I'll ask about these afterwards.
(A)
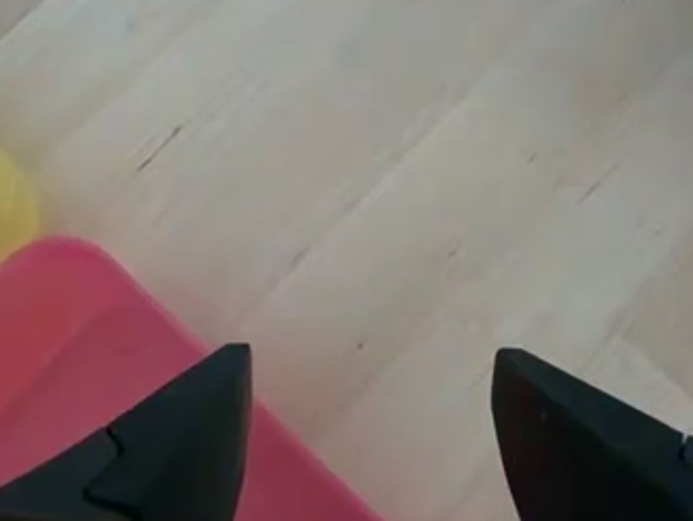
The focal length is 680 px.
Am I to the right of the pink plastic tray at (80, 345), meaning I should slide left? yes
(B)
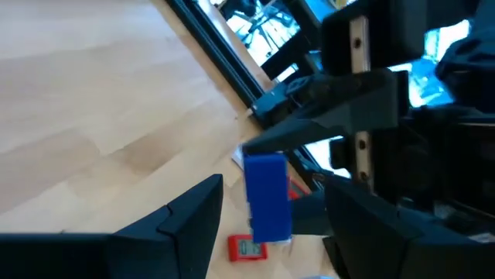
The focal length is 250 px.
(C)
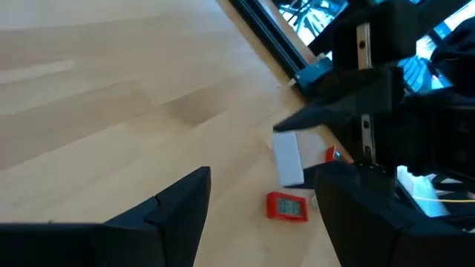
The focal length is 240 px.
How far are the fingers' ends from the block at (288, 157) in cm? about 6cm
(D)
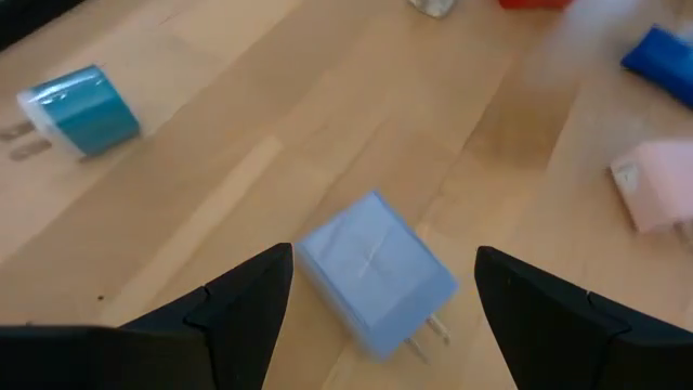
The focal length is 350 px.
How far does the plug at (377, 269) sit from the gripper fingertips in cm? about 3cm
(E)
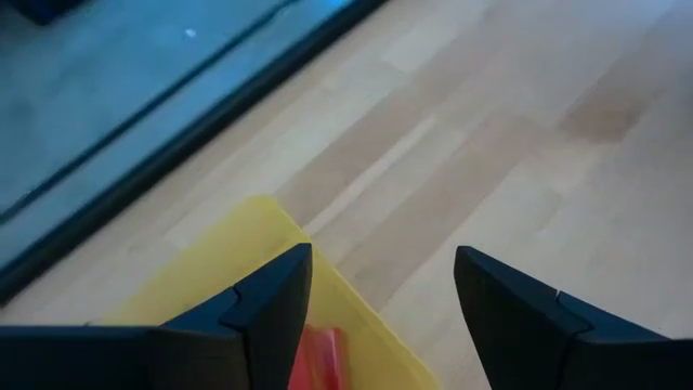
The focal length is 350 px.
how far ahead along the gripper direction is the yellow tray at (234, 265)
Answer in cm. about 16cm
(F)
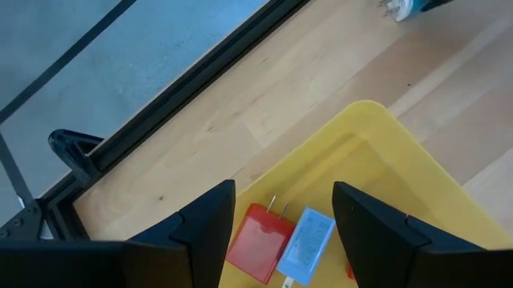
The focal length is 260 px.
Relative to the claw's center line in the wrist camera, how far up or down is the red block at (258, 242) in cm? down by 10cm
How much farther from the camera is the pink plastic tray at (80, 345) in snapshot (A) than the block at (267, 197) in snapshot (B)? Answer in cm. 13cm
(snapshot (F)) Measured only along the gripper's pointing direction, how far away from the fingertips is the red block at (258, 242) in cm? about 9cm
